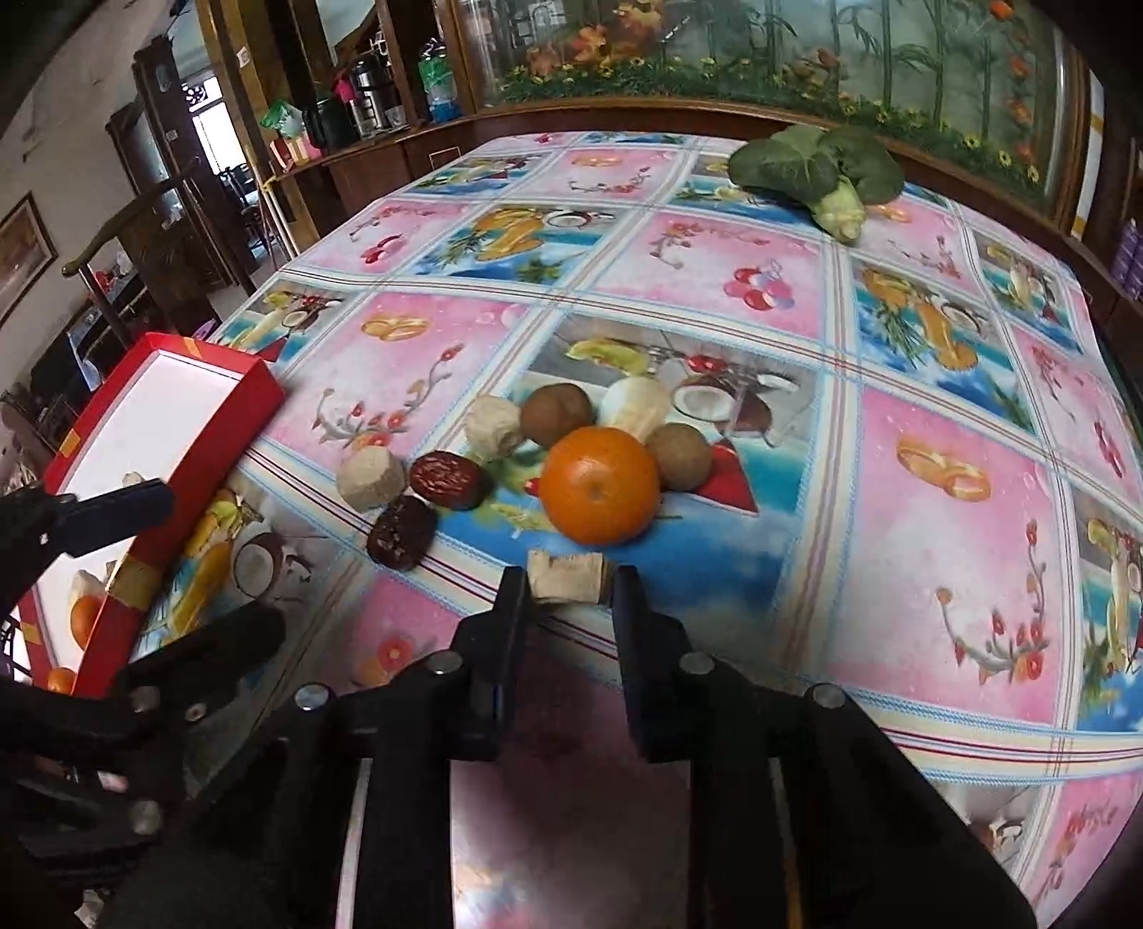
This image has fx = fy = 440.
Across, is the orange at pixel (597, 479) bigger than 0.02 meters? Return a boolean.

True

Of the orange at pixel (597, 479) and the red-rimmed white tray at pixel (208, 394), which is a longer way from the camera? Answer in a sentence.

Of the orange at pixel (597, 479) and the red-rimmed white tray at pixel (208, 394), the more distant from the viewpoint is the red-rimmed white tray.

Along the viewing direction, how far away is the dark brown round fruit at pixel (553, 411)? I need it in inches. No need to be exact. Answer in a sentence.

From the viewpoint of this photo, the dark brown round fruit at pixel (553, 411) is 6 inches away.

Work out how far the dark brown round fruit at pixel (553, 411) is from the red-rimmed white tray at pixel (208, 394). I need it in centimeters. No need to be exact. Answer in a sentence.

The distance separating the dark brown round fruit at pixel (553, 411) and the red-rimmed white tray at pixel (208, 394) is roughly 24 centimeters.

